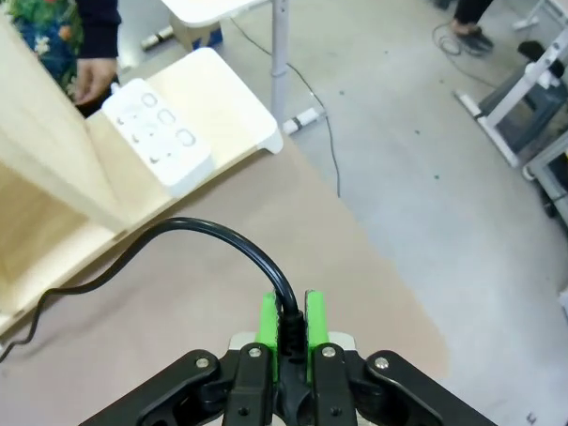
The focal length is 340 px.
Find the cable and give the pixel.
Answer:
(212, 233)

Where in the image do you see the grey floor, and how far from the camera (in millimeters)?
(428,147), 1509 millimeters

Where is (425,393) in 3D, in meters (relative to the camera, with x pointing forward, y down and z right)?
(0.082, 0.052, 0.041)

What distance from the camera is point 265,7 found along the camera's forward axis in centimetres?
181.8

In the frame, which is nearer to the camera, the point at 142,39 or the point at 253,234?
the point at 253,234

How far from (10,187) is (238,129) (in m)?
0.345

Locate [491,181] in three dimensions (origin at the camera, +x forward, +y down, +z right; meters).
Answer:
(1.466, -0.160, 1.027)

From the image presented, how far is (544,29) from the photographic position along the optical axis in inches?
76.26

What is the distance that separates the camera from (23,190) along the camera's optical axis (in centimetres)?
37.7

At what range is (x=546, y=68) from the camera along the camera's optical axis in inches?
39.82

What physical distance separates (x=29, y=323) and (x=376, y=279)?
1.673ft

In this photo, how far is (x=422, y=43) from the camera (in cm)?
174.7

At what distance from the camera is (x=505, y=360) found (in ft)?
3.896

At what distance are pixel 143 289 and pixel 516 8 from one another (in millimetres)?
3248

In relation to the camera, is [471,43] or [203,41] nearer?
[203,41]

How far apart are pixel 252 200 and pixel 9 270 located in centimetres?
35.5

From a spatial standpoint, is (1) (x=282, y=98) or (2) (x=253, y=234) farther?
(1) (x=282, y=98)

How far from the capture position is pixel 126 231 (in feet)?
1.243

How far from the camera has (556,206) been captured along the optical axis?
131.8 cm
